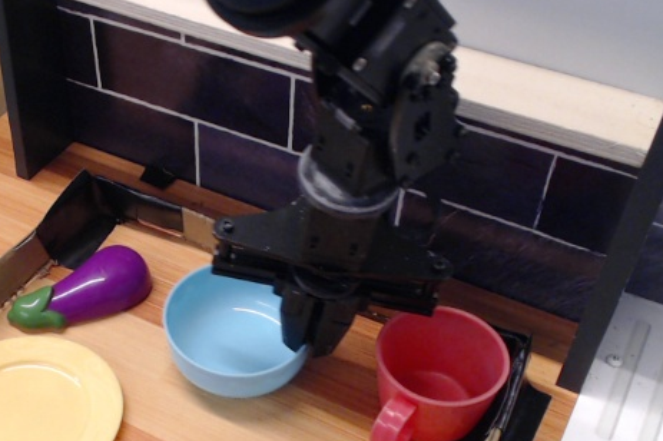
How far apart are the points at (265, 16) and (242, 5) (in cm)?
0.7
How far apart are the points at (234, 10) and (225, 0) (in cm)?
0.3
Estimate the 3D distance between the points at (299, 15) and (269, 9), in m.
0.008
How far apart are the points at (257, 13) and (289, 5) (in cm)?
0.9
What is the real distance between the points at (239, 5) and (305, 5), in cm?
1.7
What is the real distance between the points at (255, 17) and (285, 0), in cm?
1.0
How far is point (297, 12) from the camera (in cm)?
21.3
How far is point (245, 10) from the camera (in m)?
0.215
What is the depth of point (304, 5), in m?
0.210
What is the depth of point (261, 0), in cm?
21.3
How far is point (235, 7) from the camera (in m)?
0.217
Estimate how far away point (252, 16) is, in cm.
21.6
